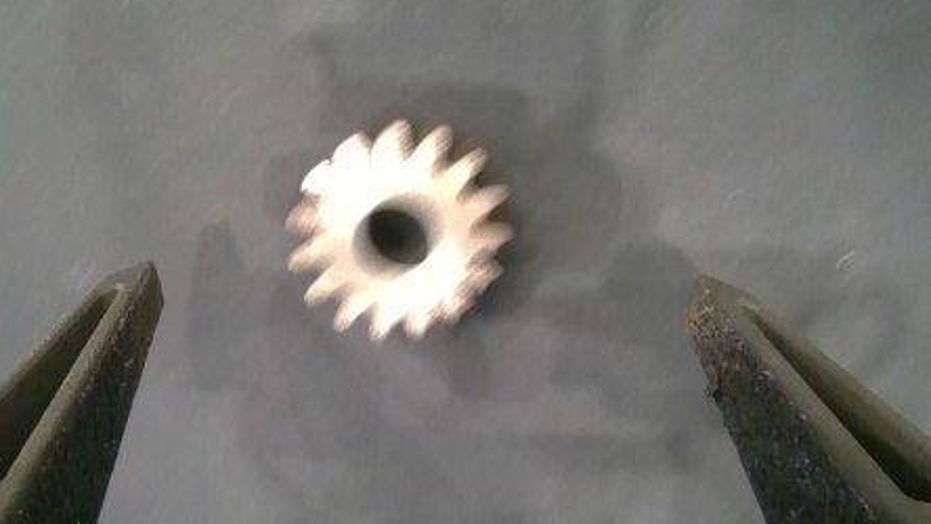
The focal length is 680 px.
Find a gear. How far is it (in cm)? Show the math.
Pixel: (401, 235)
Endpoints: (334, 295), (478, 151)
Size in pixels = √((478 − 334)² + (295 − 151)²) = 204 px
Physical size ≈ 4.1 cm
Distance = focal length × physical size / size in pixels = 680 × 4.1 / 204 = 13.7 cm
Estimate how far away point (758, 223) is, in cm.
15.4
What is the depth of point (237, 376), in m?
0.18
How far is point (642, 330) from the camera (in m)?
0.17
